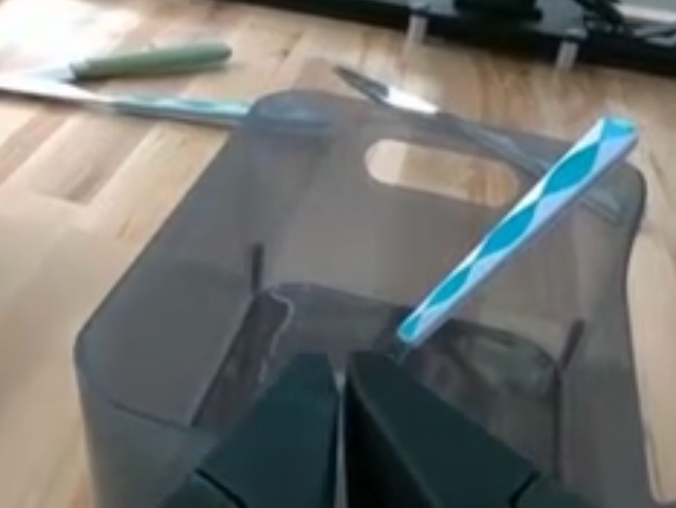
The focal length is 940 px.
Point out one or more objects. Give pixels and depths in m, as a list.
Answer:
- blue utensil (517, 230): 0.309 m

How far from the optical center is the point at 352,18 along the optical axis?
0.69m

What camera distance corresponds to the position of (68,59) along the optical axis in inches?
21.87

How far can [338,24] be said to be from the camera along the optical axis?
68.5 cm

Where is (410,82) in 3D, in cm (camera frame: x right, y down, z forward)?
(4.5, -10.9, 60.2)

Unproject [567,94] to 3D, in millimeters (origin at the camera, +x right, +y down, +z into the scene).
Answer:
(148, -104, 623)

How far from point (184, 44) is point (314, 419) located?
0.55 meters

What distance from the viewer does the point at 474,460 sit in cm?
7.8

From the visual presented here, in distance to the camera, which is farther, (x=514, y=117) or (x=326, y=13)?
(x=326, y=13)

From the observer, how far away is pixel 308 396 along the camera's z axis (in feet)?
0.30

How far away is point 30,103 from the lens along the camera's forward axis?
49.9 centimetres

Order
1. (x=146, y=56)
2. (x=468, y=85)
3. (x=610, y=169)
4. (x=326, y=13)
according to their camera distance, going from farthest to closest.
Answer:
(x=326, y=13) > (x=468, y=85) > (x=146, y=56) > (x=610, y=169)

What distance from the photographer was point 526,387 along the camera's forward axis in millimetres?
353

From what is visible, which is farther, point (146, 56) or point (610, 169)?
point (146, 56)

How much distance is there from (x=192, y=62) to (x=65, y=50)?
8.0cm

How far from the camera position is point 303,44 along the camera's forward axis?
0.64m

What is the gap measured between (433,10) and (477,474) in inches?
24.82
